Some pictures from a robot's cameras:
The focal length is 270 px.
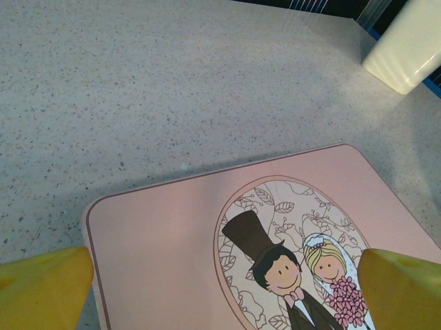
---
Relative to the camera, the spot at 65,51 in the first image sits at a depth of 34.5 cm.
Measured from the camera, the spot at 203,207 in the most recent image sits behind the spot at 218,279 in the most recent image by 2.4 cm.
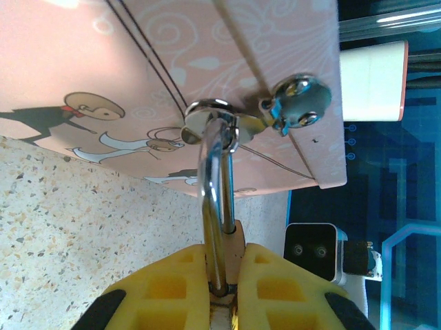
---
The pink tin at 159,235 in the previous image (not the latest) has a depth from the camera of 15.3 cm.
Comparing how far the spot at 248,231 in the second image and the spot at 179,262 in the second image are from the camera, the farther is the spot at 248,231 in the second image.
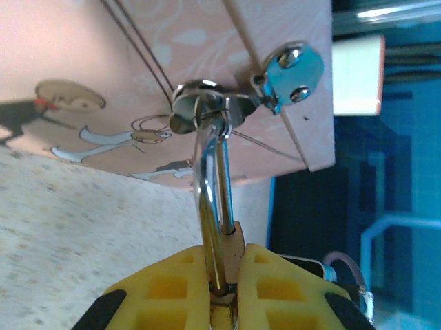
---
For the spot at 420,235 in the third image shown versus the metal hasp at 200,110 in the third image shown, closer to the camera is the metal hasp at 200,110 in the third image shown.
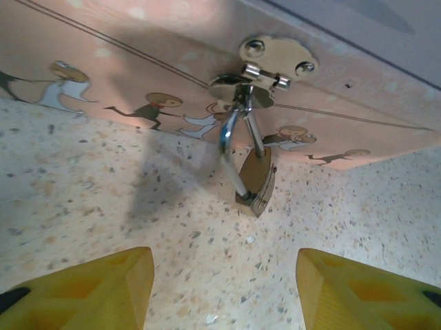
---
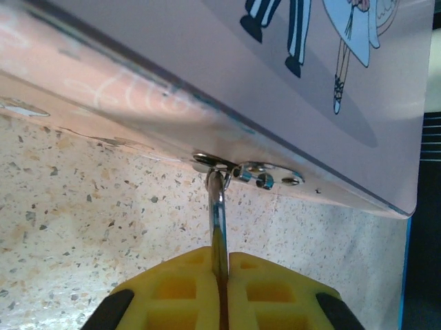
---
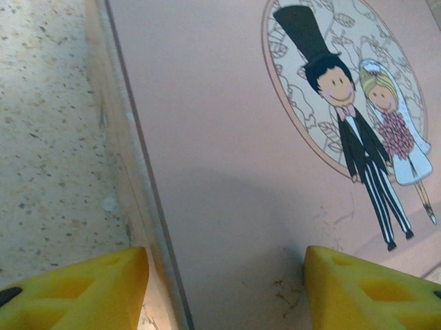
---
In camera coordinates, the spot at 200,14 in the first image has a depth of 51.2 cm.
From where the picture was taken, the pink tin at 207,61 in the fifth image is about 4.6 cm away.
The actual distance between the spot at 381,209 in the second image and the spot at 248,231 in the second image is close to 38.4 cm.
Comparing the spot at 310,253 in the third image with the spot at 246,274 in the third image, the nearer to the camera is the spot at 246,274 in the third image.
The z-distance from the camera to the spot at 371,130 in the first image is 44.3 cm.
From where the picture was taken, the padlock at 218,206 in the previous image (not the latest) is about 7.5 cm away.
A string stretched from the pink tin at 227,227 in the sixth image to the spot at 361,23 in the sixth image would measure 14.4 cm.
